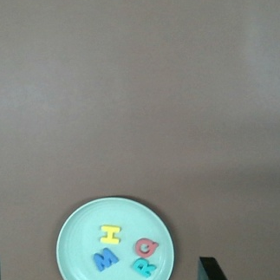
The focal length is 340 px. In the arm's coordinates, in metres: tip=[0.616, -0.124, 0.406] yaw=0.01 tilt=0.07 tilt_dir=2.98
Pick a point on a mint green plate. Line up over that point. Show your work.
Mint green plate: pixel (126, 216)
Where the gripper would land: (132, 165)
Gap right in the image ≈ -0.012 m
Gap up in the image ≈ -0.089 m
Image right, in the arm's axes = (cos(yaw), sin(yaw)) = (cos(0.01), sin(0.01)) = (1.000, 0.010)
Image up, in the arm's axes = (-sin(yaw), cos(yaw)) = (-0.010, 1.000)
Move = gap right × image right + gap up × image up = -0.012 × (1.000, 0.010) + (-0.089) × (-0.010, 1.000) = (-0.011, -0.089) m
New position = tip + move = (0.616, -0.124) + (-0.011, -0.089) = (0.605, -0.213) m
Distance to move = √((-0.011)² + (-0.089)²) = 0.090 m
Lined up already (within 0.02 m)? 0.090 ≥ 0.02, so no
